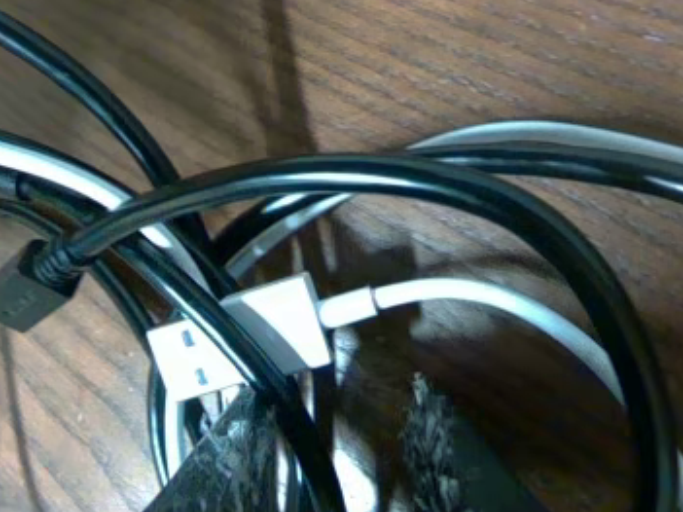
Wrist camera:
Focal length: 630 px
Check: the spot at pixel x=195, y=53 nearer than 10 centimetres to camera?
Nope.
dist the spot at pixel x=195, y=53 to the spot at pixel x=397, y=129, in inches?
Around 1.9 inches.
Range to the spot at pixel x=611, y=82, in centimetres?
I'd say 9.2 centimetres.
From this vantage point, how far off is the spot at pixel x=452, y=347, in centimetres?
10.1 centimetres or so.
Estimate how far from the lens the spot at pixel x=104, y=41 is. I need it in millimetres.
About 136 millimetres.
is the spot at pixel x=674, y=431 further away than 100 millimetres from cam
Nope.
